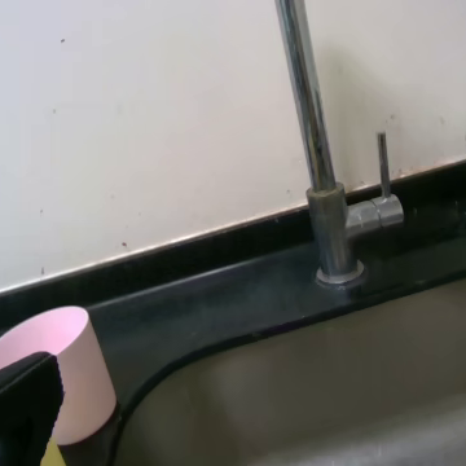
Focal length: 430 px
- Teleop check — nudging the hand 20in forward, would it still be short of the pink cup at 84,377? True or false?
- False.
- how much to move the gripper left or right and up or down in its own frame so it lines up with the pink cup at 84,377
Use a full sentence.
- To center the pink cup at 84,377 on the tool axis, the gripper moves 5.5in left and 6.6in down.
